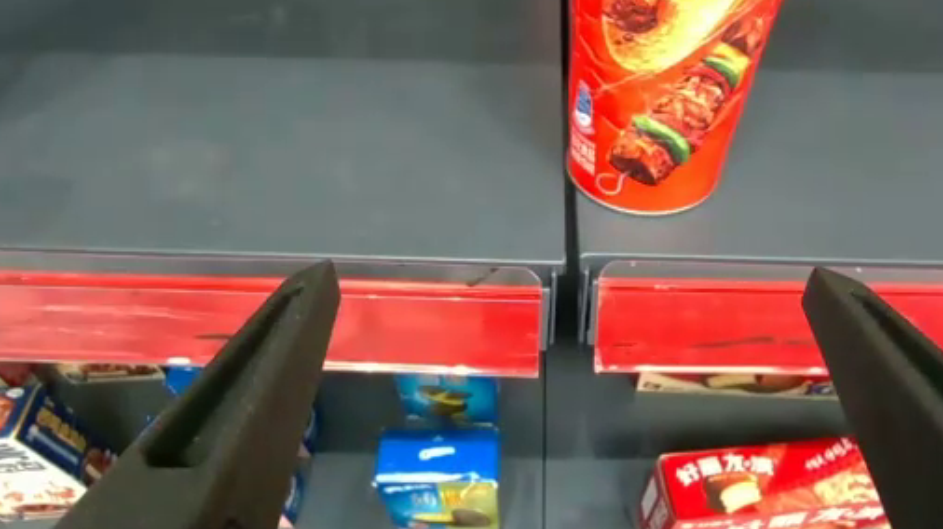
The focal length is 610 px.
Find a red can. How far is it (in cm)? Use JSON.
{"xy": [669, 23], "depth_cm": 18.7}
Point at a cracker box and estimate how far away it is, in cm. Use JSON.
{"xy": [755, 498], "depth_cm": 44.3}
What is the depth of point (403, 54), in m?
0.32
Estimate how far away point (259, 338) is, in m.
0.10
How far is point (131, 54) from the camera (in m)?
0.32
